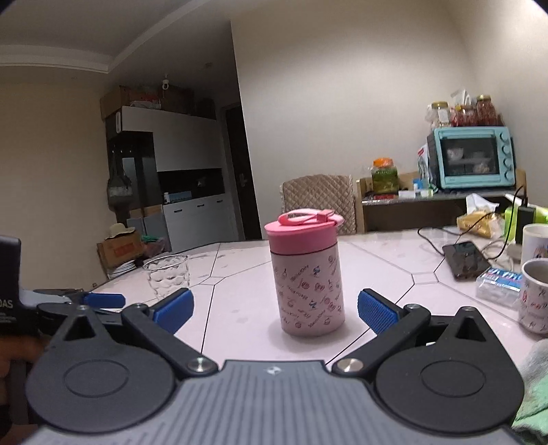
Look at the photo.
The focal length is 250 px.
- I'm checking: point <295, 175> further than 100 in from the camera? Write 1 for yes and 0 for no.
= 0
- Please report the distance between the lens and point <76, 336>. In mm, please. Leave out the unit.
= 62
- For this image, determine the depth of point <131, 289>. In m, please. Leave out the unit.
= 0.551
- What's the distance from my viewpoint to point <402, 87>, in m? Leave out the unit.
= 1.185
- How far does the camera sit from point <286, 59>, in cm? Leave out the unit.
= 142.2
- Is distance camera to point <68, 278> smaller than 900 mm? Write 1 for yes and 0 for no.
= 0
